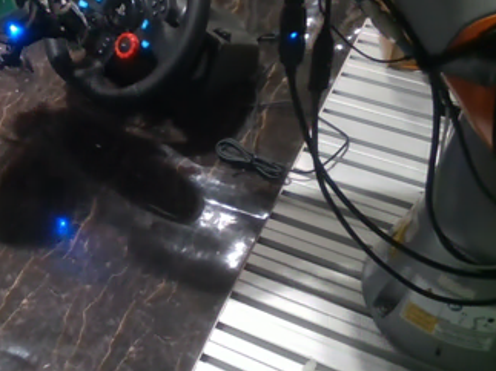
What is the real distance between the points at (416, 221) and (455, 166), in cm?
6.8
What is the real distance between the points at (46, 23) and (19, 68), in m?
0.100
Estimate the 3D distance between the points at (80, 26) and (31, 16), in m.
0.091
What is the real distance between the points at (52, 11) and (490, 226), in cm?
57.9
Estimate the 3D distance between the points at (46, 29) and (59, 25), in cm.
2.6
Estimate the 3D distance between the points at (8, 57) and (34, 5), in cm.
12.4
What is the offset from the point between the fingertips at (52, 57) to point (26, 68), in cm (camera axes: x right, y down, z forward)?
-3.7, 1.6, -0.6
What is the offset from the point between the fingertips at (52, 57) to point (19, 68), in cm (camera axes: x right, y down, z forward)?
-4.4, 1.9, -2.3
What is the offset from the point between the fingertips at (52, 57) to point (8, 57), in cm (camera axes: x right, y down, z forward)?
-5.6, 0.6, -3.9
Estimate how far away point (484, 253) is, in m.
0.645
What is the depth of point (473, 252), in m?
0.650
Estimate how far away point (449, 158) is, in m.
0.680
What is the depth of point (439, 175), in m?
0.684
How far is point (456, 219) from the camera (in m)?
0.661
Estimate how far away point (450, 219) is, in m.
0.665
